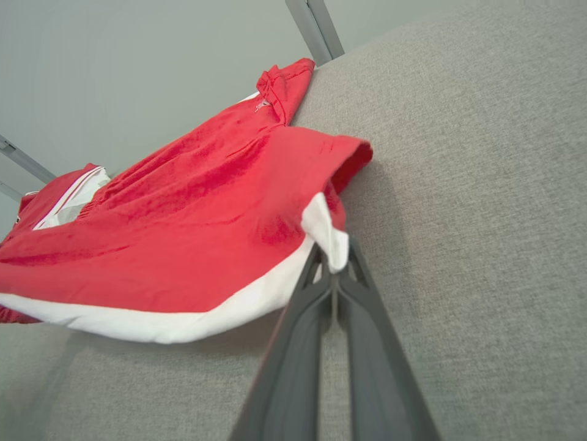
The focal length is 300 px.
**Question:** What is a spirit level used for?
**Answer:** It is used to check whether a surface is level or upright.

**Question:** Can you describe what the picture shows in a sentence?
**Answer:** A gripper with dark fingers is at the white edge of a red garment that is spread over a grey textured surface, with a pale grey wall or panel behind it.

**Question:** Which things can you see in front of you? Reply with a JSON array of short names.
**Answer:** ["red garment with white trim", "dark gripper fingers", "grey textured surface", "pale grey wall or panel", "grey metal strips"]

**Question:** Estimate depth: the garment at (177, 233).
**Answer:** Roughly 22.8 cm.

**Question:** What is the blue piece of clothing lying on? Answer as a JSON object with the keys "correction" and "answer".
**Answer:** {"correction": "The piece of clothing is red with white trim, not blue.", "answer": "It is lying on a grey textured surface."}

